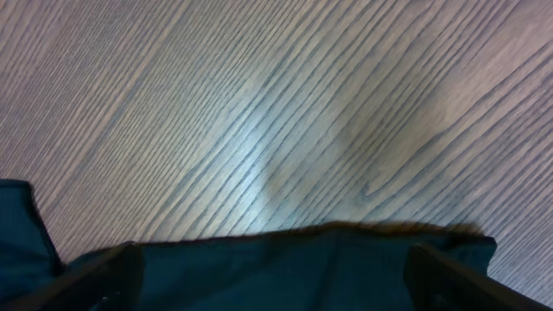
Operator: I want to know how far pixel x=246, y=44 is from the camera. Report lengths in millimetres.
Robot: 226
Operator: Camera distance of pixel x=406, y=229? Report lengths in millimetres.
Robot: 218
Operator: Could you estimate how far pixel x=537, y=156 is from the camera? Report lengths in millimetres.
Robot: 202
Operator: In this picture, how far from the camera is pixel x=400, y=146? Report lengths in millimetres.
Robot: 215
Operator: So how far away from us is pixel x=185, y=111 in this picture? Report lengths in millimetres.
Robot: 238
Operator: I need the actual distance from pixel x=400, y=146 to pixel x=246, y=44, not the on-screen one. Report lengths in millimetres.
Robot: 146
